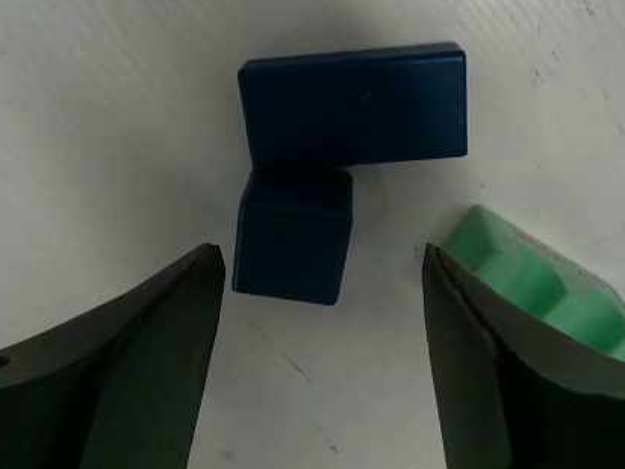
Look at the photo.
1. How long would a straight line from the long blue block located at (353, 105) to the green block located at (551, 288) be in millimeters?
77 mm
2. What is the depth value of the long blue block located at (353, 105) in millimeters?
155 mm
3. Is the blue cube located at (294, 235) less than 100 mm out from the lens?
no
4. Let me know the depth of the green block located at (551, 288). Answer in millimeters.
167 mm
5. For this image, determine the depth of point (480, 124). Answer in millimeters.
169 mm
6. Do you think point (138, 235) or point (366, 404) is closer to the camera?
point (138, 235)
7. Could you work out the distance between point (285, 360) and the blue cube located at (294, 235) in millimeters?
74 mm
8. From the camera's point of view, how much farther is point (430, 465) than point (488, 142) in millimeters?
67 mm
